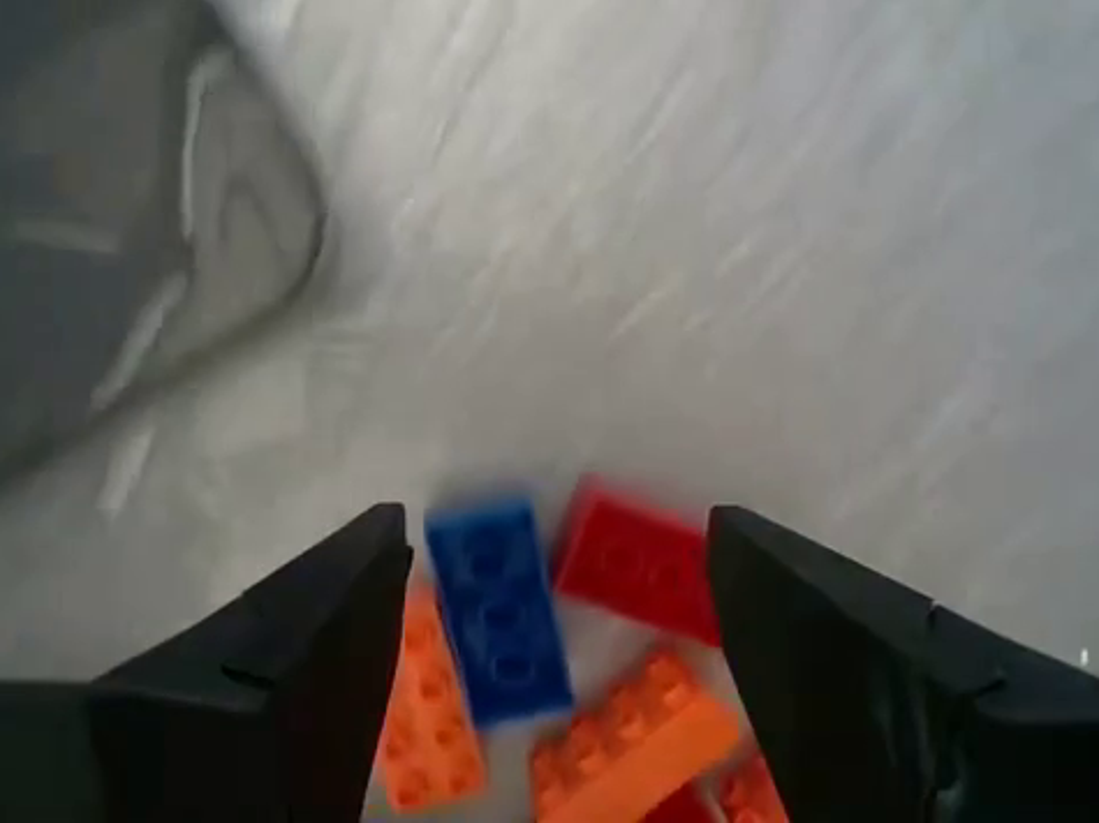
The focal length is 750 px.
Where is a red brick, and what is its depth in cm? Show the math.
Position in the image: (639, 560)
Edge pixels: (627, 618), (666, 511)
Size in the image = sqrt((666 - 627)^2 + (618 - 511)^2) = 114 px
Actual size ≈ 3.2 cm
Distance from the camera = focal length * actual size / size in the image = 750 * 3.2 / 114 = 21.1 cm
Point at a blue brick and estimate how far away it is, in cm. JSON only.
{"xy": [496, 604], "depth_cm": 21.6}
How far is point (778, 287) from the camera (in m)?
0.225
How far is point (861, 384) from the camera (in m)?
0.231
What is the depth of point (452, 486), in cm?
23.2
